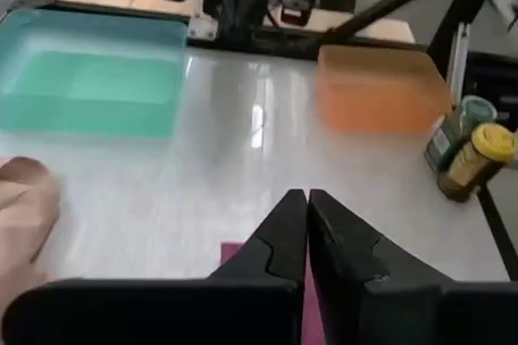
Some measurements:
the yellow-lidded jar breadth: 1.8 in
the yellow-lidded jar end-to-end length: 4.4 in
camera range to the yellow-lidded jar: 16.4 in
